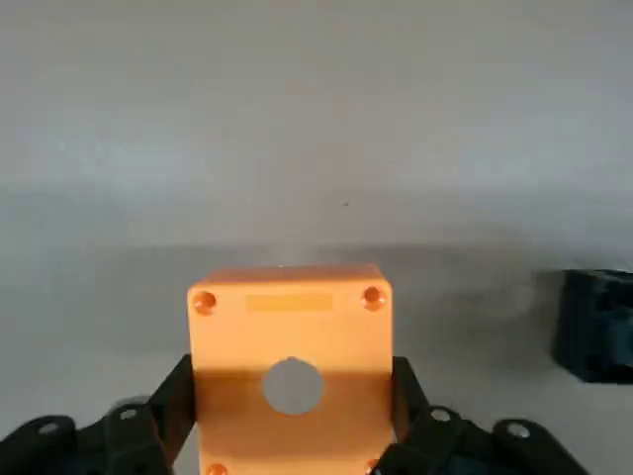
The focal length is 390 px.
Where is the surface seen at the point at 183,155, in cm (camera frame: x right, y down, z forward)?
(-9.6, -6.2, 27.3)

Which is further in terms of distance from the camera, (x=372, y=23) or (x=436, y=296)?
(x=436, y=296)

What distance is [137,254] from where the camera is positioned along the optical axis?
0.922ft

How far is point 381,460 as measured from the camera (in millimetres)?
77

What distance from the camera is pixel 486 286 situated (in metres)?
0.292

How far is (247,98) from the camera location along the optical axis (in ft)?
0.881

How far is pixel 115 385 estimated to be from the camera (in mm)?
295

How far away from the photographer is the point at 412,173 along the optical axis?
27.9 cm

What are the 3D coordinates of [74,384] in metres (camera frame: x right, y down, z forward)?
(-0.188, 0.109, 0.294)

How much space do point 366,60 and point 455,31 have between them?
66 mm

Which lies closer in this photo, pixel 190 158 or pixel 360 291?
pixel 360 291

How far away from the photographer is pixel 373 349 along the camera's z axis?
0.132 metres

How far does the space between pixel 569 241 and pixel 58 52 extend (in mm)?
392

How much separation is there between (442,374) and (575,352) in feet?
0.310

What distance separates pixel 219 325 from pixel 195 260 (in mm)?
162

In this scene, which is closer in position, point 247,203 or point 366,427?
point 366,427

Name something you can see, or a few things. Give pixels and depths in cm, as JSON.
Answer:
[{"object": "orange button box", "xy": [291, 327], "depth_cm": 13.1}]

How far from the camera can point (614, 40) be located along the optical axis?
270 mm
